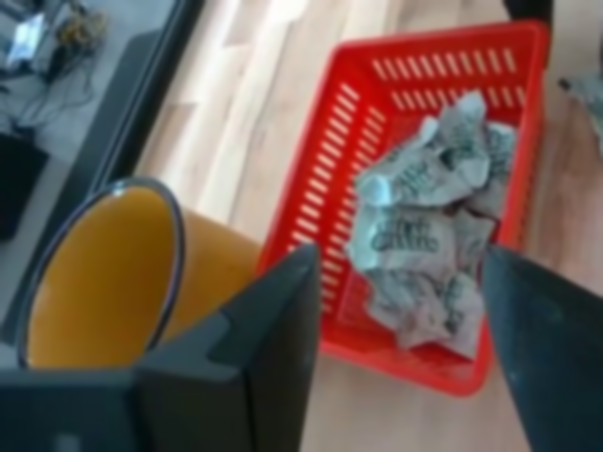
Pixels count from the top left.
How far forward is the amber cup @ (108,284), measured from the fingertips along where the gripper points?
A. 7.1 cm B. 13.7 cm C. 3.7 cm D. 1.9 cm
B
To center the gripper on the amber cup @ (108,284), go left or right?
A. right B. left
B
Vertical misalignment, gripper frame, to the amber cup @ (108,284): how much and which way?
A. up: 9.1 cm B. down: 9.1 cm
B
